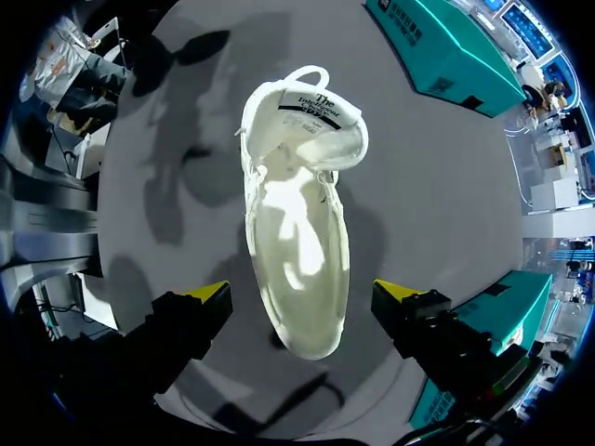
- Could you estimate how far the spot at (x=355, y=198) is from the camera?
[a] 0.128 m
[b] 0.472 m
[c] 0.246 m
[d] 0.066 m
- c
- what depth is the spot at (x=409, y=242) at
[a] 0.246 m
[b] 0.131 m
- a
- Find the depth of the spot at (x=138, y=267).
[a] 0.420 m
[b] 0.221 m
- b
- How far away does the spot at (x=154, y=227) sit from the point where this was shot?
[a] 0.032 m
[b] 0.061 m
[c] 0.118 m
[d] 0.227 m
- d
